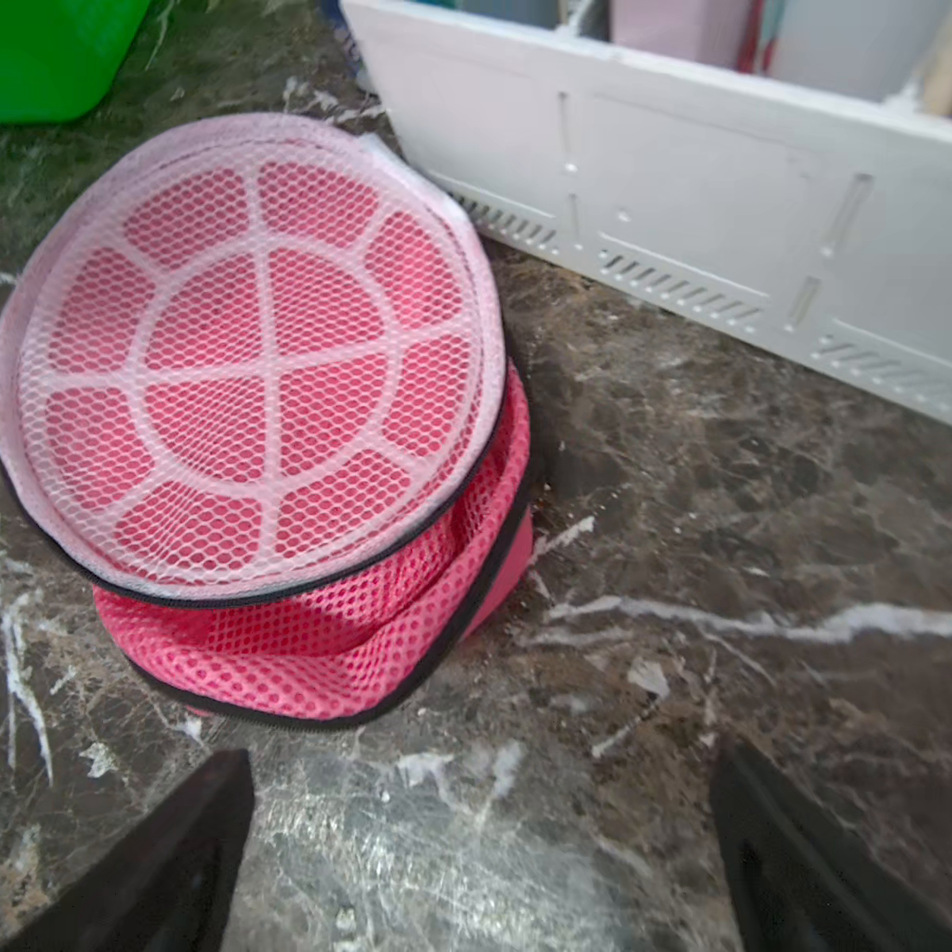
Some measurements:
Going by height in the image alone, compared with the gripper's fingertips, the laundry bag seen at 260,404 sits higher.
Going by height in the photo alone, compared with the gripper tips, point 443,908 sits lower.
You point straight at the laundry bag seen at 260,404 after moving 7.8 cm to the left and 2.4 cm up.
